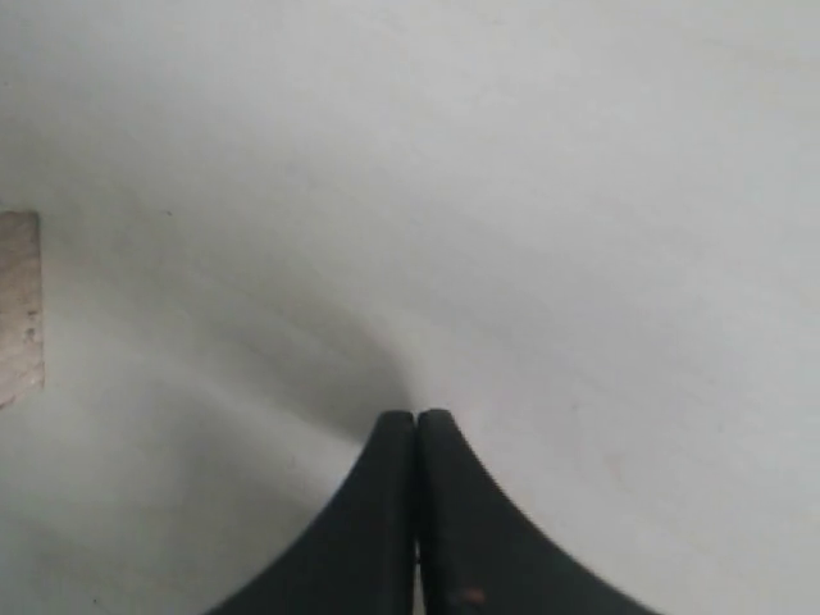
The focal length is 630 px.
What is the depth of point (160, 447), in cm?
16.1
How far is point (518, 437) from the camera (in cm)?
12.9
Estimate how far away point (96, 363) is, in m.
0.164
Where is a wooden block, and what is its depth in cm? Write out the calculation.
Position in the image: (21, 285)
Edges: (22, 213), (22, 392)
Apparent size = 392 - 213 = 179 px
Physical size ≈ 4.6 cm
Distance = focal length · physical size / apparent size = 630 · 4.6 / 179 = 16.2 cm
